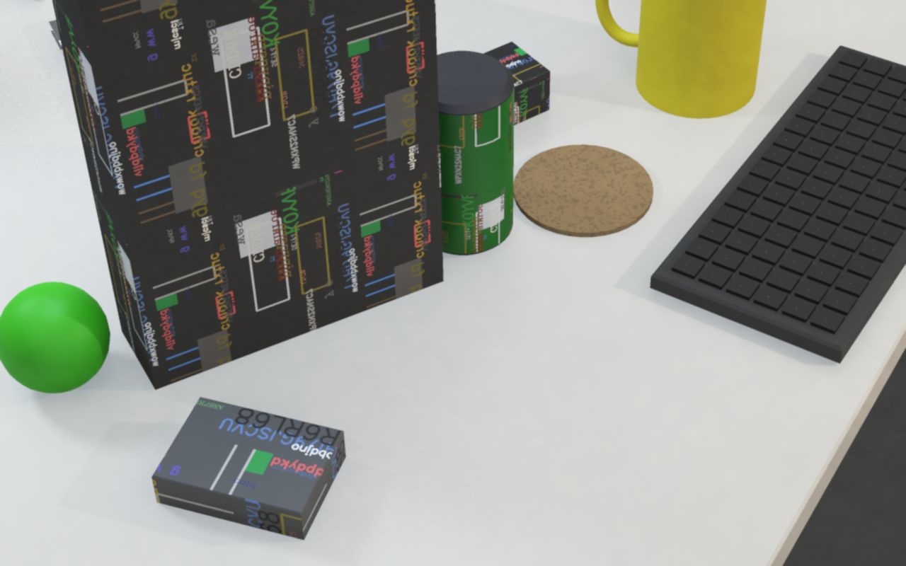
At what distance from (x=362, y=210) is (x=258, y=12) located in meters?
0.17

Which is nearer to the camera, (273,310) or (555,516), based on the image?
(555,516)

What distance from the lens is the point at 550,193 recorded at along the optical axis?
1139mm

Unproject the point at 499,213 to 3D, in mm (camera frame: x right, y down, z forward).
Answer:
(30, -45, 1082)

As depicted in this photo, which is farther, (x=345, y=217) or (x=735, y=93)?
(x=735, y=93)

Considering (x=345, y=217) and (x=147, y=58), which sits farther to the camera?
(x=345, y=217)

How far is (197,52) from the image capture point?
87.9cm

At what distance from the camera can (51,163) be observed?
1.18 meters

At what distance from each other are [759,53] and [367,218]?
1.160 feet

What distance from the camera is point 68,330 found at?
0.97m

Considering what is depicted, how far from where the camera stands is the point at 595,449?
97.2 cm

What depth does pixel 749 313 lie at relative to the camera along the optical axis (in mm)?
1035

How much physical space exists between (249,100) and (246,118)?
1.1 cm

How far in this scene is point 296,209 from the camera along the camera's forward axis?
0.98 meters

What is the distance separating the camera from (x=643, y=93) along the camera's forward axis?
1222 mm

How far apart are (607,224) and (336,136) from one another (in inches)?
9.15

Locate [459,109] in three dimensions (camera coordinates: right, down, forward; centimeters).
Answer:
(0.4, -10.6, 101.7)
